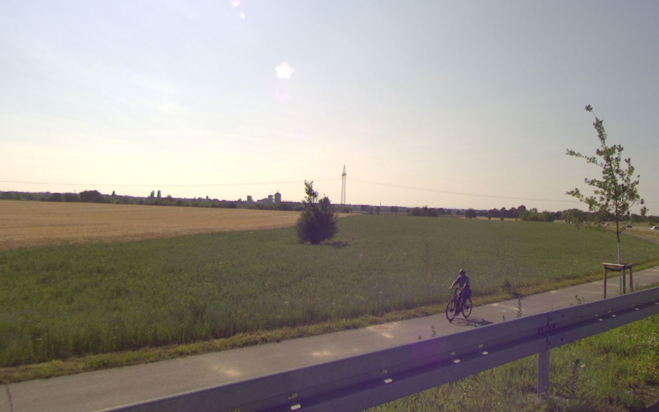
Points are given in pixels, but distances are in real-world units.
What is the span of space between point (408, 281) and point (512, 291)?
16.7 feet

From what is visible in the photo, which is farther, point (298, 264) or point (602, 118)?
point (298, 264)

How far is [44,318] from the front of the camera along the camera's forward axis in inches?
562

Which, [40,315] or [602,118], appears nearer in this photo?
[40,315]

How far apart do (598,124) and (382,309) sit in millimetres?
9308

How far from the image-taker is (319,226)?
182 feet

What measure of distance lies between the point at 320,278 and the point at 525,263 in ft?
68.2

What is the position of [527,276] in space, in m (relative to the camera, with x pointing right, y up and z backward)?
(11.84, -4.05, -30.90)

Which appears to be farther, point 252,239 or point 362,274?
point 252,239

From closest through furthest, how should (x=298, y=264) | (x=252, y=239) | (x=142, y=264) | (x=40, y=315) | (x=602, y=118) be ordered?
(x=40, y=315) < (x=602, y=118) < (x=142, y=264) < (x=298, y=264) < (x=252, y=239)

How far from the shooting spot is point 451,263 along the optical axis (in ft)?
124

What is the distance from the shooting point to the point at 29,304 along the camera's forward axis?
14921 millimetres

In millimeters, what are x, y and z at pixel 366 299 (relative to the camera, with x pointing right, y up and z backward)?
(1381, -3351, -19377)

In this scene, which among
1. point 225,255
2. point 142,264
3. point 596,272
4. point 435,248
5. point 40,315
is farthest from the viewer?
point 435,248

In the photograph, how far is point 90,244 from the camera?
125 feet

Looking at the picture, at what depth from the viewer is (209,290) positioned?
18.3 metres

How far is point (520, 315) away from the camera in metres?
19.1

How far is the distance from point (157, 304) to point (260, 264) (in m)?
14.1

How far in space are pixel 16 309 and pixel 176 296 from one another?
4512 millimetres

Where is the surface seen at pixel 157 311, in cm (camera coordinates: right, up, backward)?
(-480, -284, -1471)

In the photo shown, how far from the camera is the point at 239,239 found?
54.5 metres

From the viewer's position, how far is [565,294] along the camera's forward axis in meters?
25.6

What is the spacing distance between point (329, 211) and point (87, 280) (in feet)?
126
